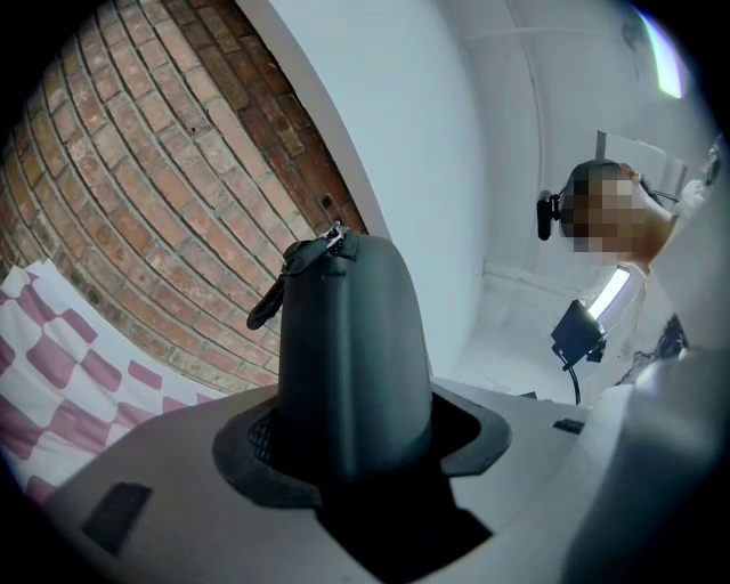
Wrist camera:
dist the spot at pixel (365, 307) to the spot at pixel (307, 195) (inches) ... 19.2
depth to the spot at pixel (431, 306) (inches) ... 36.5
3D dist the spot at pixel (502, 246) to the spot at pixel (404, 197) (inches) ... 66.6
foreground pick, the spot at pixel (365, 307) vs the spot at pixel (307, 195) ... spot at pixel (365, 307)
the spot at pixel (502, 246) depth (from camera) (inches) ... 59.5
3D distance between the spot at pixel (388, 353) and the spot at pixel (364, 294) (inches) ... 1.0
depth to the spot at pixel (364, 294) (inches) ... 2.6
the spot at pixel (404, 197) observed depth (inches) ... 19.4
